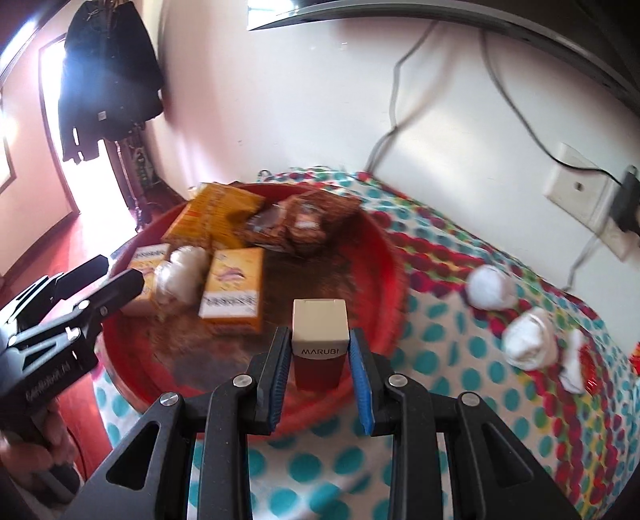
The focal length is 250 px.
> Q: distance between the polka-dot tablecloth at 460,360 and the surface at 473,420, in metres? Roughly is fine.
0.17
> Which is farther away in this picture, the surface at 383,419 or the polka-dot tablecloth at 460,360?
polka-dot tablecloth at 460,360
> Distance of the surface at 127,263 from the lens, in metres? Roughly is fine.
0.23
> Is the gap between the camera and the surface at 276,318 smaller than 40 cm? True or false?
True
